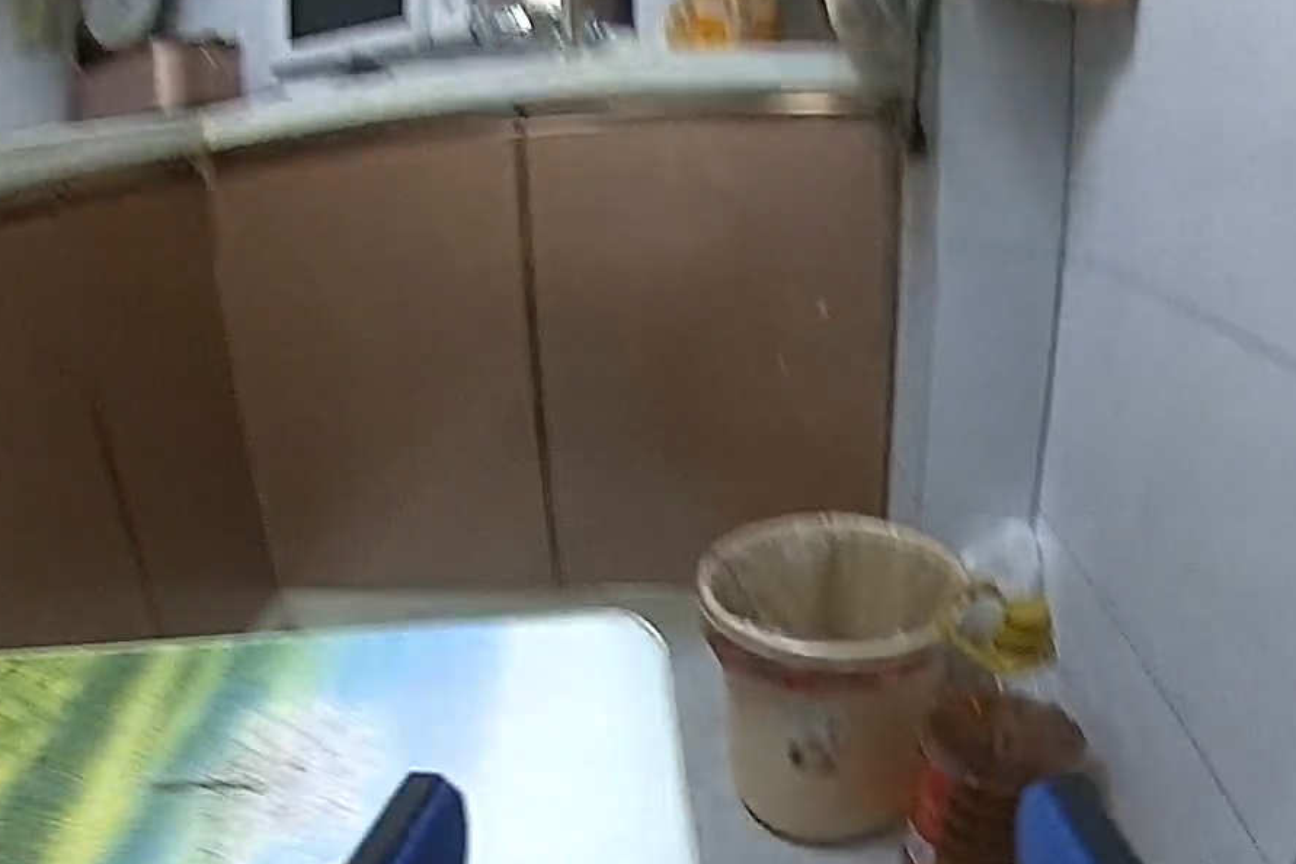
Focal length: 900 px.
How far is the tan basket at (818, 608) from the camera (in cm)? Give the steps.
Real span ≈ 35.5 cm
Edge pixels: (766, 825), (850, 515)
Apparent span = √((850 − 766)² + (825 − 515)²) = 321 px
Distance from the camera = focal length × real span / apparent span = 900 × 35.5 / 321 = 99.5 cm
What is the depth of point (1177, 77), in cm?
57.3
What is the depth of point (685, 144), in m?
0.97
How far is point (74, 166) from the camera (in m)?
0.68
